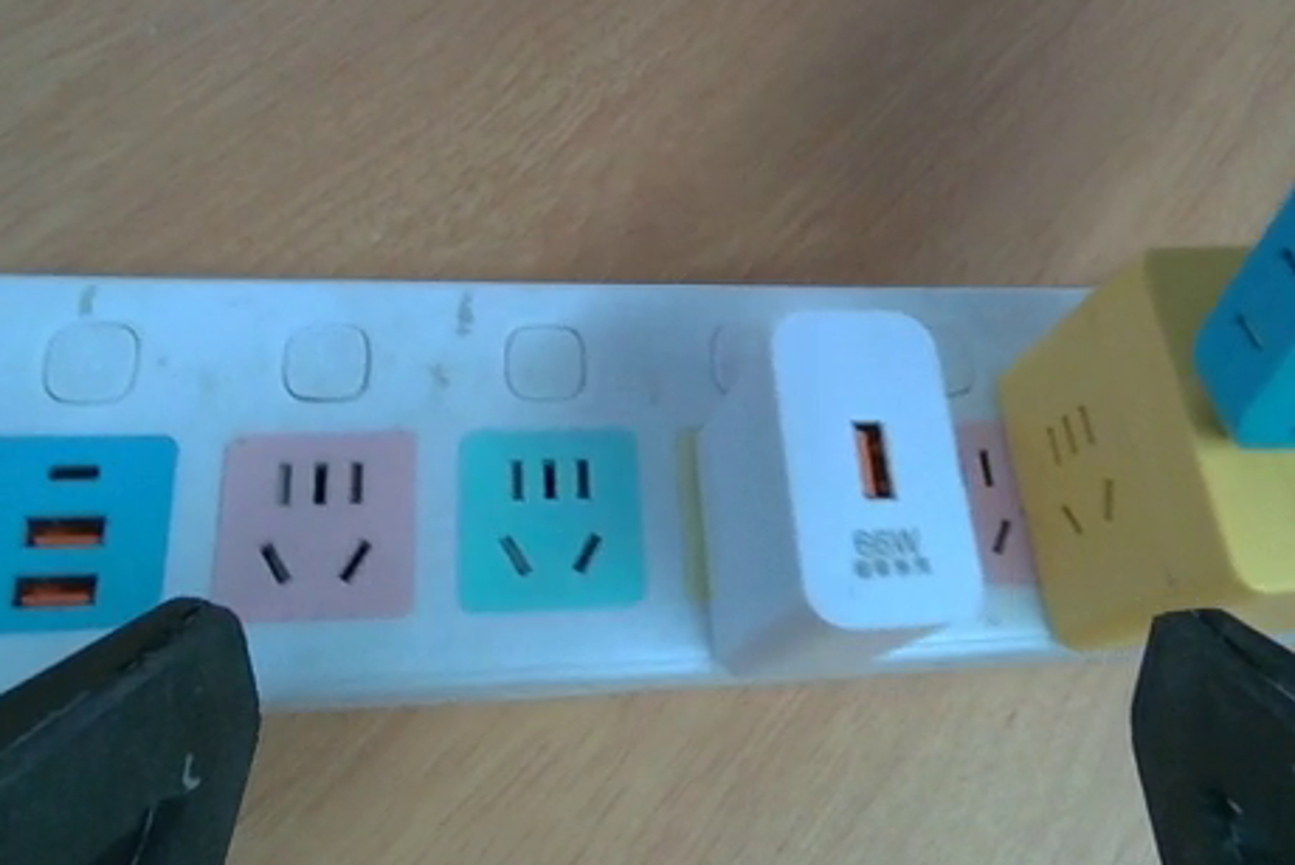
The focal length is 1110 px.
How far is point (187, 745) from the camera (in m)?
0.090
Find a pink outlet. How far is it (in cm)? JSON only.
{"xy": [319, 508], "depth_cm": 19.6}
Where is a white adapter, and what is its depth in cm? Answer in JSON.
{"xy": [840, 525], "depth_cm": 16.2}
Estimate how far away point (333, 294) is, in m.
0.216
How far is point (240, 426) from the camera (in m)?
0.199
